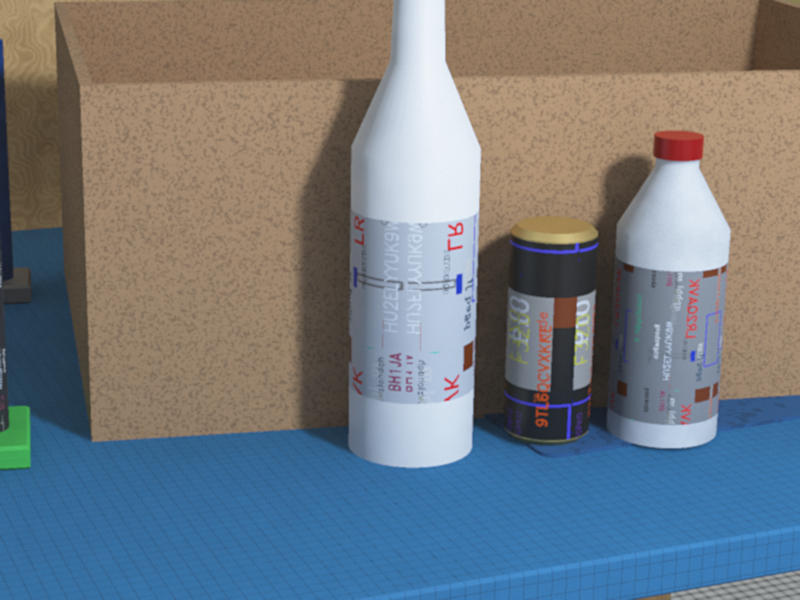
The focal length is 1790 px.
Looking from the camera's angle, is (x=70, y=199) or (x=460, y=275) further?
(x=70, y=199)

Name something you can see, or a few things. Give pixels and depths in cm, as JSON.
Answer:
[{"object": "bottle", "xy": [669, 303], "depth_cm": 107.5}]

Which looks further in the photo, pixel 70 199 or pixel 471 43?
pixel 471 43

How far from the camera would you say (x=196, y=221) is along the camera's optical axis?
1.078m

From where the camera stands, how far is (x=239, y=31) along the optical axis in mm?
1445

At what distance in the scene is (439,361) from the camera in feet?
3.460

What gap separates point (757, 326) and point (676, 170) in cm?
15.8

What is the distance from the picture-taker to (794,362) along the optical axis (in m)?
1.193

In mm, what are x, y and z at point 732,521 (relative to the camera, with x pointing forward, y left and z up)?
(1000, -185, -123)

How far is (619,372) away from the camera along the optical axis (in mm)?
1107

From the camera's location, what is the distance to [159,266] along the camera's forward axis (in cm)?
108.0

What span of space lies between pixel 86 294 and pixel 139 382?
0.063 meters

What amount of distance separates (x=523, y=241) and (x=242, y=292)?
0.175 m

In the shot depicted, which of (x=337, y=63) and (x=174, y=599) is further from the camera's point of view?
(x=337, y=63)

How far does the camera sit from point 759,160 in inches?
45.16

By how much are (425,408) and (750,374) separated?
25.3cm

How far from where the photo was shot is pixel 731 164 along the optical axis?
1.144 meters

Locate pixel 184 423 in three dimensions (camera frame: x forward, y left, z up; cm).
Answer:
(111.2, 13.4, -7.7)
